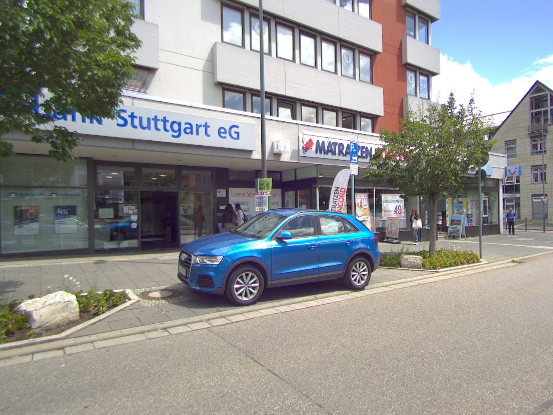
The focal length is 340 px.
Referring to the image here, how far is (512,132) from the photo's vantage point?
141 ft

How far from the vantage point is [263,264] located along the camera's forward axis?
6.06m

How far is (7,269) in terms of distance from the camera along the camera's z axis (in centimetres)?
740

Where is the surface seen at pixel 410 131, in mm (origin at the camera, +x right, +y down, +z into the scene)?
(4595, -2504, 11787)

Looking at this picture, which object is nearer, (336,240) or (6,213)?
(336,240)

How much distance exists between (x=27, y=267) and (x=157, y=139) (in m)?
4.59

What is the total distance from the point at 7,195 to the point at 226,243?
8229mm

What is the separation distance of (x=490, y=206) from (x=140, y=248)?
72.8ft

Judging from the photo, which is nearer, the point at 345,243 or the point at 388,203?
the point at 345,243

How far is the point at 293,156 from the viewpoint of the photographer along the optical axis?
13.1m

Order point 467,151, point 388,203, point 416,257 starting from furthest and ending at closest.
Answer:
point 388,203, point 467,151, point 416,257

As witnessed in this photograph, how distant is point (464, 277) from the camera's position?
26.4 ft

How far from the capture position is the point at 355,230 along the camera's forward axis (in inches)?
279

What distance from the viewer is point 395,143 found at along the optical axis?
11476 millimetres

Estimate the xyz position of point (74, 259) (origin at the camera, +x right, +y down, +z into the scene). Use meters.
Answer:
(-5.24, 1.30, 8.77)

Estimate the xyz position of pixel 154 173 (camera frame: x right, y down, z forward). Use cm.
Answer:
(-566, -152, 1572)

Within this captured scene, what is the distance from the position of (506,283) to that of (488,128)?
5.49m

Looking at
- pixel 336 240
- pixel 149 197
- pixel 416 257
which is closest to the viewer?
pixel 336 240

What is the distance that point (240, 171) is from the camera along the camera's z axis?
1641cm

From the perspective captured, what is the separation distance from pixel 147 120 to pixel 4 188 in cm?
467

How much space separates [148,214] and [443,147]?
13526 millimetres

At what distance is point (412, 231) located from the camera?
612 inches

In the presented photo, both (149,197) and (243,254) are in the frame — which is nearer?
(243,254)
